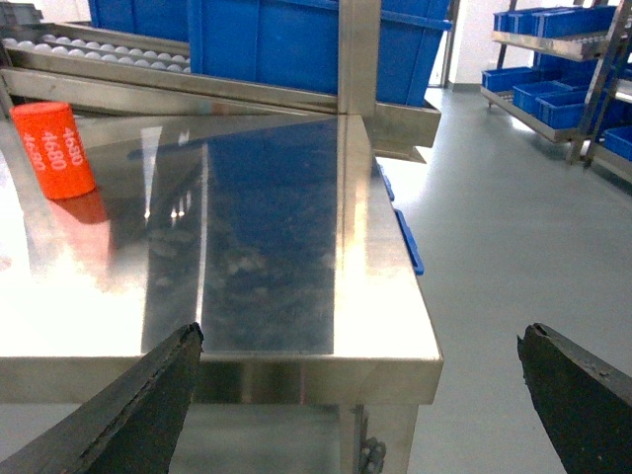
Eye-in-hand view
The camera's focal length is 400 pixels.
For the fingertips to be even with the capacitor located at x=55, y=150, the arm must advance 27.9 centimetres.
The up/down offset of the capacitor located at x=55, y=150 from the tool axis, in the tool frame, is 3.6 centimetres down.
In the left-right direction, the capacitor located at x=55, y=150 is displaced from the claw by 26.1 centimetres left.
